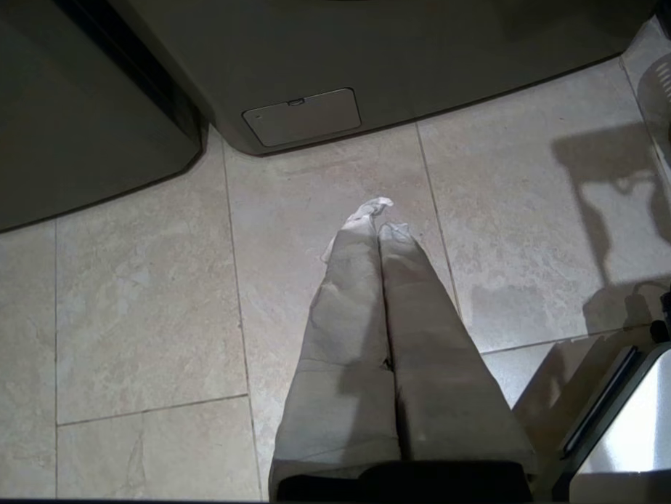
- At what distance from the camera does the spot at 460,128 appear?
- 759 millimetres.
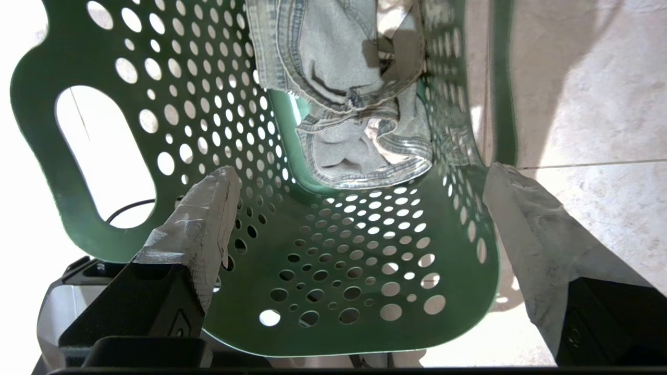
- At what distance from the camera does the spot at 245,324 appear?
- 310 millimetres.
